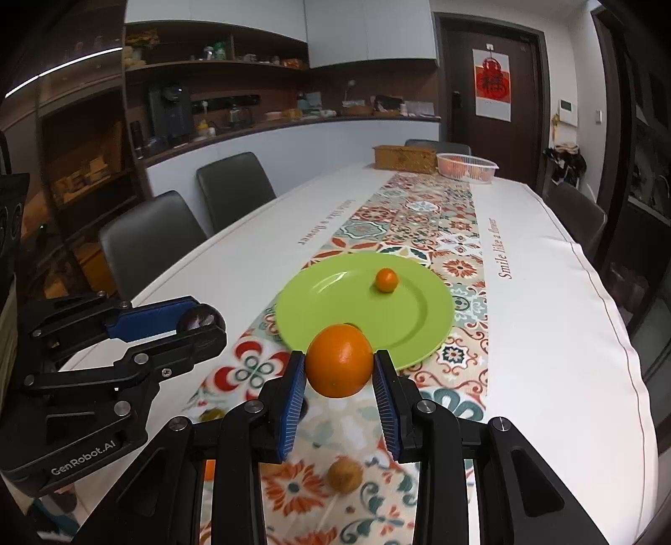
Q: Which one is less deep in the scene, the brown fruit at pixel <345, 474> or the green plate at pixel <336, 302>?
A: brown fruit
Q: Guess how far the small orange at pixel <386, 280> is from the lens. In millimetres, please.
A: 330
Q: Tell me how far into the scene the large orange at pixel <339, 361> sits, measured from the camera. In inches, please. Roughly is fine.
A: 4
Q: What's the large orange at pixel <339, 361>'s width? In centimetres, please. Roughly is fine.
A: 3
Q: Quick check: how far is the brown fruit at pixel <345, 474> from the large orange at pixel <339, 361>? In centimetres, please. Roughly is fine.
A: 11
